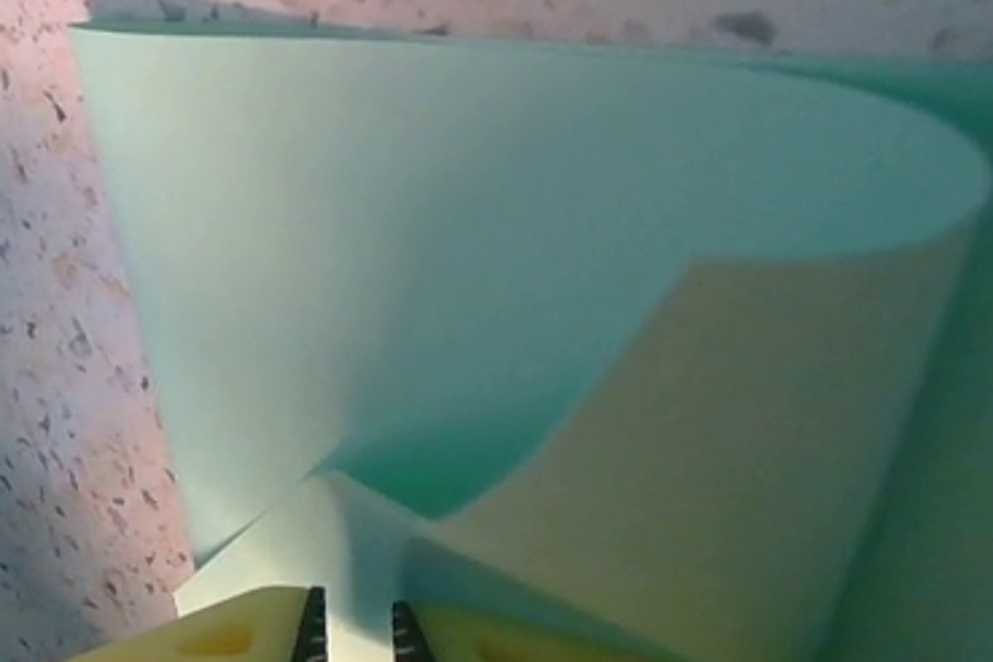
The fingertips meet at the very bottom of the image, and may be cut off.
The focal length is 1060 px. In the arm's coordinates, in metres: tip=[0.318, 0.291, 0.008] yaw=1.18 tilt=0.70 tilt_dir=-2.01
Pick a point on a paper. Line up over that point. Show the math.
Paper: at (512, 262)
Spot straight below the gripper: (388, 619)
Error right in the image ≈ 0.012 m
Error up in the image ≈ 0.039 m
Image right, in the arm's axes = (cos(yaw), sin(yaw)) = (cos(1.18), sin(1.18)) = (0.381, 0.925)
Image up, in the arm's axes = (-sin(yaw), cos(yaw)) = (-0.925, 0.381)
Move = error right × image right + error up × image up = 0.012 × (0.381, 0.925) + 0.039 × (-0.925, 0.381) = (-0.032, 0.026) m
Target = tip + move = (0.318, 0.291) + (-0.032, 0.026) = (0.286, 0.317) m
Length of the move = √((-0.032)² + 0.026²) = 0.041 m
Lined up before the move (within 0.02 m)? 0.041 ≥ 0.02, so no
